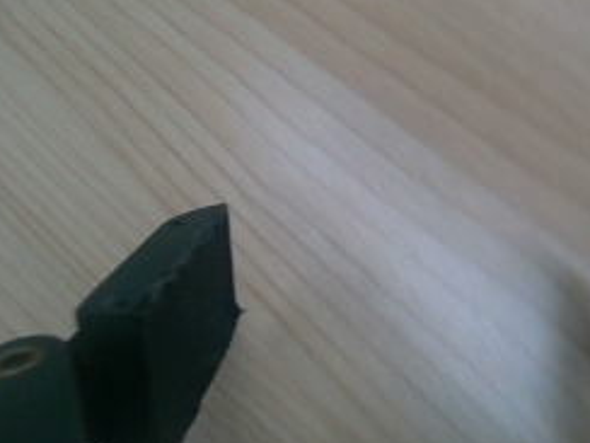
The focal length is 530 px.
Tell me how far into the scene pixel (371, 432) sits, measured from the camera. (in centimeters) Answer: 10.4 centimeters
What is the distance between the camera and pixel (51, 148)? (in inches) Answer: 5.8 inches
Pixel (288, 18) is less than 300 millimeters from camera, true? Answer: Yes
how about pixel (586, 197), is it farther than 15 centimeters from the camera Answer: No
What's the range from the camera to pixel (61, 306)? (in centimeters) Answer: 12.9 centimeters
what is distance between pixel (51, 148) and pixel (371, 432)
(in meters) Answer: 0.108 meters
